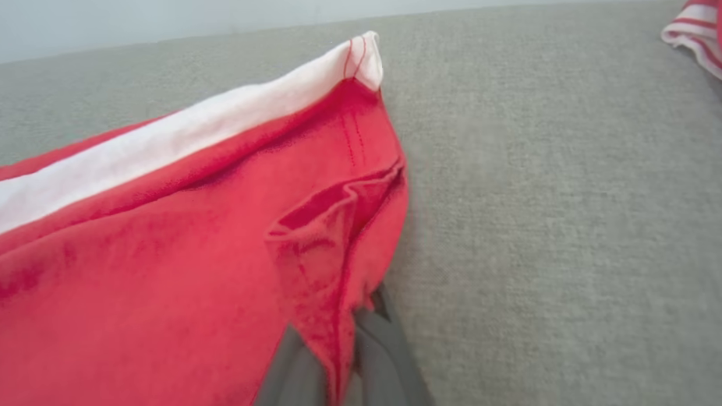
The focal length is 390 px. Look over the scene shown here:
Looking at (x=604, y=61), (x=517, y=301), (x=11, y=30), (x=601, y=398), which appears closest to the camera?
(x=601, y=398)

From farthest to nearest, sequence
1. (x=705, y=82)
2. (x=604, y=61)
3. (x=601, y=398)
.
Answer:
1. (x=604, y=61)
2. (x=705, y=82)
3. (x=601, y=398)

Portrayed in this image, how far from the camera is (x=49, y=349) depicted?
13.1cm

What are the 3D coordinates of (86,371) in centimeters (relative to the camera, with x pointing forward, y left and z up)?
(12.4, 9.6, -5.8)

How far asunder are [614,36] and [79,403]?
29.1cm

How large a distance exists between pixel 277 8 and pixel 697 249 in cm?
42.8

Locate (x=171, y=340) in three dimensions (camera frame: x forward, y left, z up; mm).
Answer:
(127, 67, -48)

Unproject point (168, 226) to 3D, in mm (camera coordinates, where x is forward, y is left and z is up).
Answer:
(161, 82, -10)

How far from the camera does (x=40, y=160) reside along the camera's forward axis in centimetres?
21.3

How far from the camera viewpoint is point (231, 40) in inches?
12.00

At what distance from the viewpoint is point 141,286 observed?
0.14m

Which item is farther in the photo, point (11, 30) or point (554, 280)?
point (11, 30)

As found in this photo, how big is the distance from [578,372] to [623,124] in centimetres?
11.1

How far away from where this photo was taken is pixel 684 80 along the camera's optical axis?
0.582 feet

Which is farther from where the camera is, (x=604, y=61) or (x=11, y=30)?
(x=11, y=30)

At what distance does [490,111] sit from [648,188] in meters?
0.07

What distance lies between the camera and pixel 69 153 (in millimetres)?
209

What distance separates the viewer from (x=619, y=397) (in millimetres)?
99

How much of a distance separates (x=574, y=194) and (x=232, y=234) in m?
0.13

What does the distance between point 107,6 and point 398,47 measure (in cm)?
40.2

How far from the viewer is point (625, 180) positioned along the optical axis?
145 millimetres

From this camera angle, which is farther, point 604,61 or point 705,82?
point 604,61

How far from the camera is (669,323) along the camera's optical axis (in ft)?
0.36
